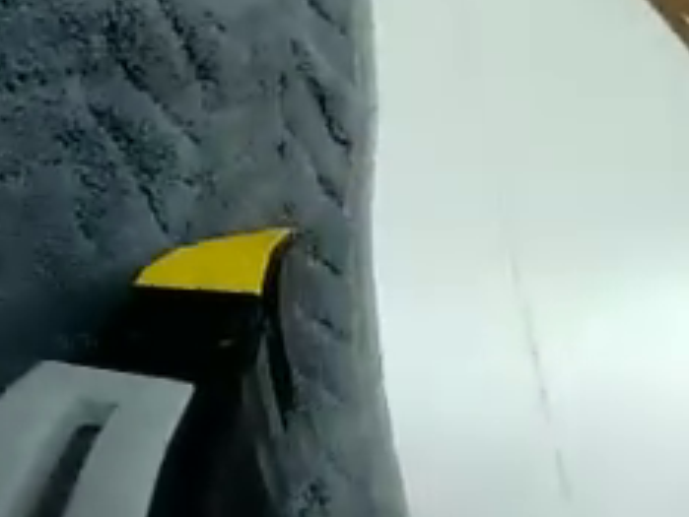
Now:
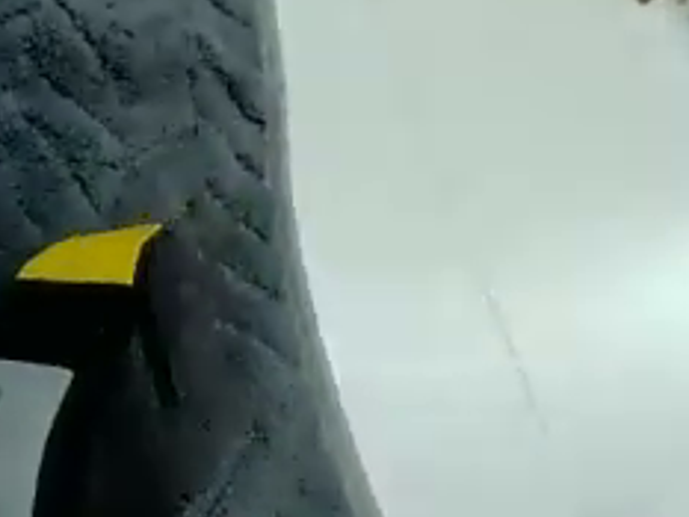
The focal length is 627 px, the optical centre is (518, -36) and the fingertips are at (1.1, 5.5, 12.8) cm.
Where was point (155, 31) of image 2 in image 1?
[250, 28]
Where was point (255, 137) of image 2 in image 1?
[340, 159]
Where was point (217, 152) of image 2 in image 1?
[300, 173]
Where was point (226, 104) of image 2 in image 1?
[315, 120]
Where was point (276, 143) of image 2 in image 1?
[360, 166]
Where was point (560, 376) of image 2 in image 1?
[587, 423]
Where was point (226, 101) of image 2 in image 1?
[315, 117]
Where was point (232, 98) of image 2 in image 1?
[321, 114]
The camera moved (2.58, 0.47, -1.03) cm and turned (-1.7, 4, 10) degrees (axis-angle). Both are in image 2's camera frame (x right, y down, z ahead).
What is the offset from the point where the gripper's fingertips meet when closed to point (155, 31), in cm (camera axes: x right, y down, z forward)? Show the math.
Match in image 1: (250, 28)
Lens distortion: too large to triangulate
Estimated depth: about 14.8 cm
Right of the camera: about -9.8 cm
Down from the camera: about 1.8 cm
From the fingertips = (right, down, depth) - fingertips = (-9.8, 1.8, 14.8) - (1.1, 5.5, 12.8) = (-10.9, -3.7, 2.0) cm
Between the fingers? no
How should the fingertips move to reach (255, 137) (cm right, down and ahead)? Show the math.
Match in image 1: (340, 159)
Lens distortion: too large to triangulate
Estimated depth: about 15.6 cm
Right of the camera: about -7.2 cm
Down from the camera: about 4.7 cm
From the fingertips = (right, down, depth) - fingertips = (-7.2, 4.7, 15.6) - (1.1, 5.5, 12.8) = (-8.3, -0.8, 2.8) cm
Between the fingers? no
